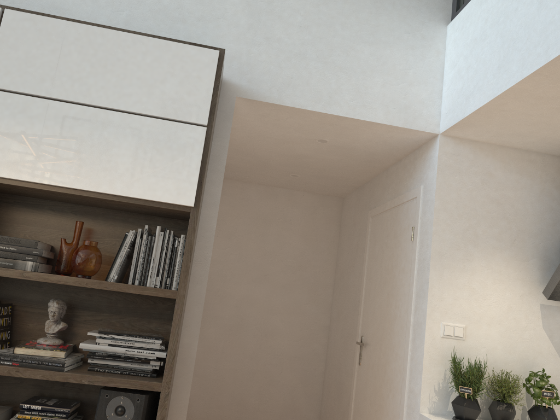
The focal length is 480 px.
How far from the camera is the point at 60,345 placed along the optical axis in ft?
7.29

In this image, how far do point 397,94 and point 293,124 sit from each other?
642 millimetres

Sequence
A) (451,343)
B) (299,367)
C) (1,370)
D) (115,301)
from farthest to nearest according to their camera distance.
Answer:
(299,367) → (451,343) → (115,301) → (1,370)

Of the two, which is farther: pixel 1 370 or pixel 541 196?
pixel 541 196

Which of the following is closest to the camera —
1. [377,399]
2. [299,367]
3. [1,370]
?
[1,370]

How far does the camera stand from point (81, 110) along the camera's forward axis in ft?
7.19

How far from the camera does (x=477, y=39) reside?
256 centimetres

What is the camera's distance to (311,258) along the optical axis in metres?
4.64

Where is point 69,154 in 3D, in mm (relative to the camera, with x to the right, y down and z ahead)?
(-933, -246, 2152)

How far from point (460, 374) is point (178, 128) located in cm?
189

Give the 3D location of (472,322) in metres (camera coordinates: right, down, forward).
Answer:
(1.06, 0.62, 2.68)

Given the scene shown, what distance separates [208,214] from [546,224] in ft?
6.45

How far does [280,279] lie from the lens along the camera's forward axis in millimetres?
4558

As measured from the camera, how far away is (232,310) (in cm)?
444

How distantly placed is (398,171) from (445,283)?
0.98 m

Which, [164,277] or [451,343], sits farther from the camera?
[451,343]

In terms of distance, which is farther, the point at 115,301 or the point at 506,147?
the point at 506,147

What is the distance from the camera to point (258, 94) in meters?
2.70

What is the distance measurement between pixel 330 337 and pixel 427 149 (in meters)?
2.18

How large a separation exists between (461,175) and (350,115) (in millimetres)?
736

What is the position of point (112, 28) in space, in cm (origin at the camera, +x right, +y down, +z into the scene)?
(-79, -86, 230)

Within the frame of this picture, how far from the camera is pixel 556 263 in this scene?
9.24 ft

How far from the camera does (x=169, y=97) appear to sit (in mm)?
2266
